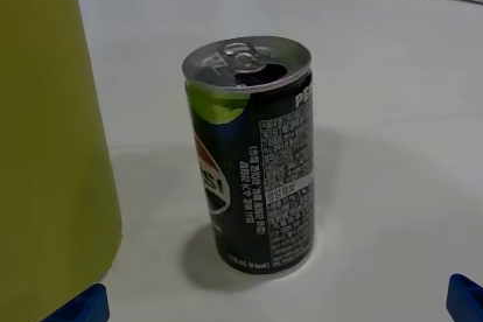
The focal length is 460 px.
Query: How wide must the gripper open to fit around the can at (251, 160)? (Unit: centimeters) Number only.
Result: 5.0
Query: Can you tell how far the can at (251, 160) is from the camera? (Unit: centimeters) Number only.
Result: 18.4
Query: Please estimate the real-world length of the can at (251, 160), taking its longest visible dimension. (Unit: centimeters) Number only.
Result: 11.3
